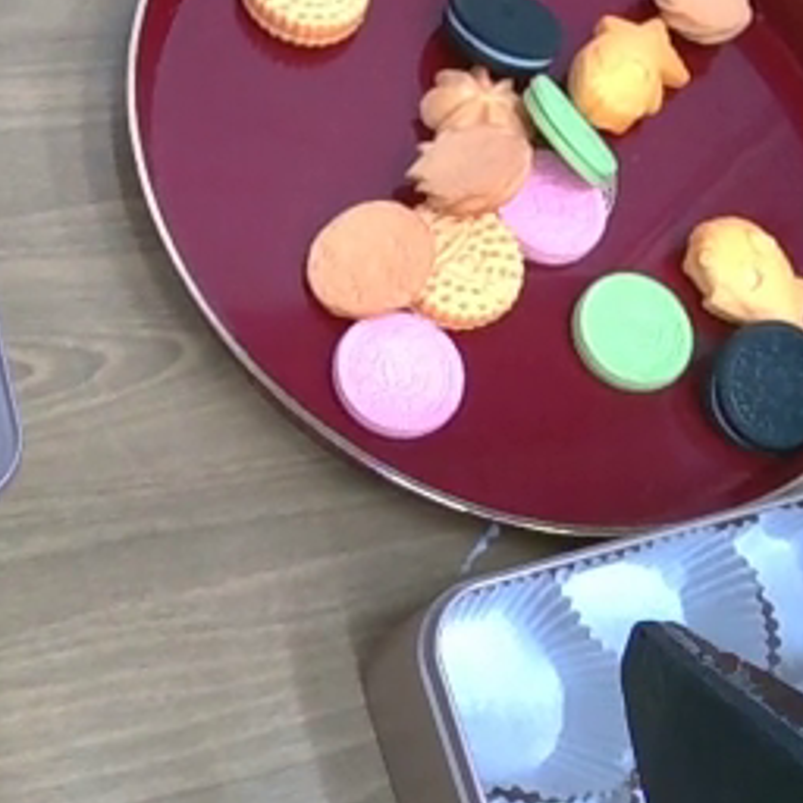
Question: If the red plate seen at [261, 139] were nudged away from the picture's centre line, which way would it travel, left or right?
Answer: left

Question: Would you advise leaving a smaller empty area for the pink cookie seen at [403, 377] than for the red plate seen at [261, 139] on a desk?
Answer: yes

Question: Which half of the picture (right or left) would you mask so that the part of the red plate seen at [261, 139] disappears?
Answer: left

